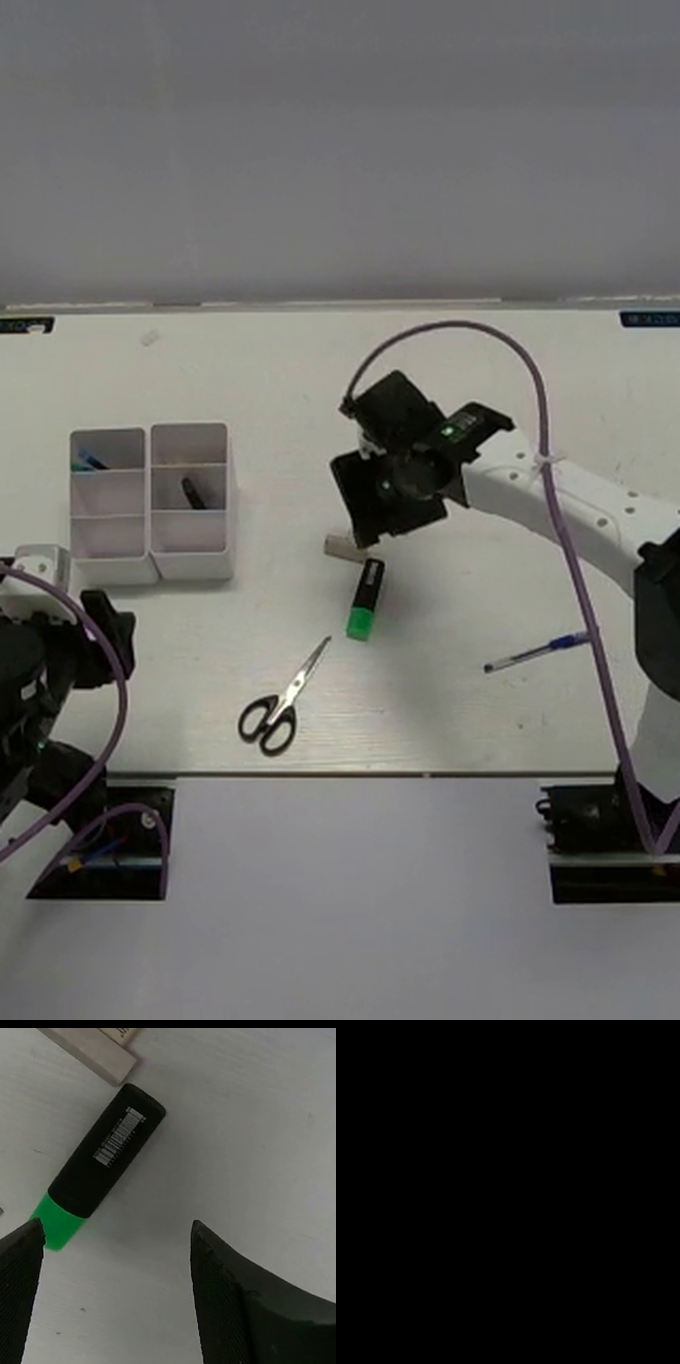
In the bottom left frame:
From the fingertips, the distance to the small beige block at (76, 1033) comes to 82mm.
